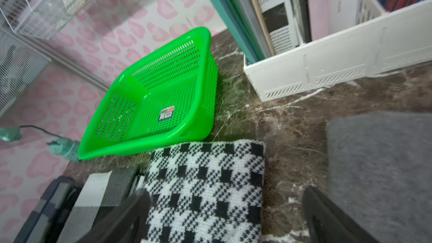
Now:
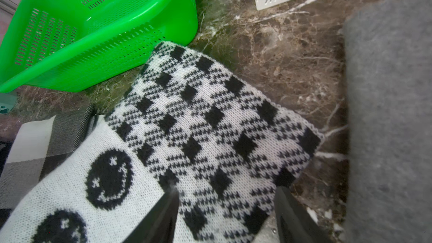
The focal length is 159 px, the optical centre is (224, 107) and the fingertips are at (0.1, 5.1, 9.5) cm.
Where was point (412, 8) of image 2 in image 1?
[371, 129]
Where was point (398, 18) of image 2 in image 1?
[361, 135]
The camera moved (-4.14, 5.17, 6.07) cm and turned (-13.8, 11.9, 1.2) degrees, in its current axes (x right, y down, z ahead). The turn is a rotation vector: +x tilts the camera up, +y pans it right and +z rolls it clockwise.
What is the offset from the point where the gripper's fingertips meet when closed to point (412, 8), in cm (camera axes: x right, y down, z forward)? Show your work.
Same point in image 1: (371, 129)
Lens distortion: small
With the camera's turn undone = (371, 129) rotated by (13.8, -11.9, -1.2) degrees = (319, 88)
Parallax in x = 319 - 412 = -93 px
Pixels from centre = 319 - 224 = 95 px
Depth = (focal length * move right - pixels from centre * move ahead) / parallax = (159 * (-4.14) - 95 * 6.07) / (-93) = (-658.26 - 576.65) / (-93) = -1234.91 / (-93) = 13.3 cm
Right of the camera ~ 15.8 cm
Down from the camera ~ -7.8 cm
From the fingertips = (right, down, depth) - fingertips = (15.8, -7.8, 13.3) - (0.1, 5.1, 9.5) = (15.7, -12.9, 3.8) cm
Between the fingers? no
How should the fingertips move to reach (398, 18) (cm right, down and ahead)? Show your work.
Same point in image 1: (361, 135)
Lens distortion: small
With the camera's turn undone = (361, 135) rotated by (13.8, -11.9, -1.2) degrees = (311, 93)
Parallax in x = 311 - 398 = -87 px
Pixels from centre = 311 - 224 = 87 px
Depth = (focal length * move right - pixels from centre * move ahead) / parallax = (159 * (-4.14) - 87 * 6.07) / (-87) = (-658.26 - 528.09) / (-87) = -1186.35 / (-87) = 13.6 cm
Right of the camera ~ 15.0 cm
Down from the camera ~ -7.0 cm
From the fingertips = (right, down, depth) - fingertips = (15.0, -7.0, 13.6) - (0.1, 5.1, 9.5) = (14.9, -12.1, 4.1) cm
Between the fingers? no
